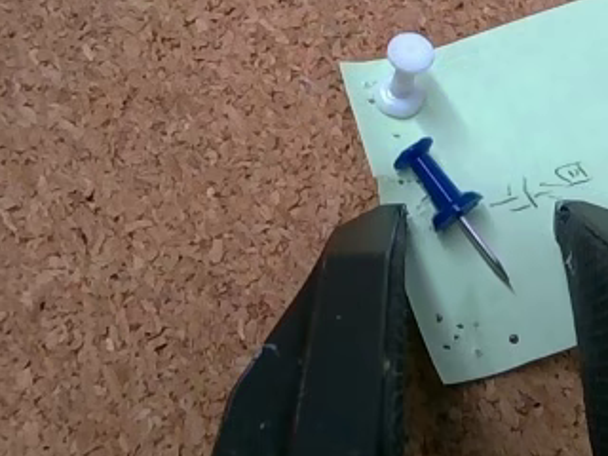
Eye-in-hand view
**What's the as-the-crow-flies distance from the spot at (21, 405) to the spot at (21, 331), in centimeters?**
About 1 cm

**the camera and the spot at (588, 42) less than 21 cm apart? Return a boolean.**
True

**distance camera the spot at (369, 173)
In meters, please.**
About 0.11 m

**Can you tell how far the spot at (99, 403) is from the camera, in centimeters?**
About 10 cm

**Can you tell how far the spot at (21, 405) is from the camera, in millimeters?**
About 98 mm

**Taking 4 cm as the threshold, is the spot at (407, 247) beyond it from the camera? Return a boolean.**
True

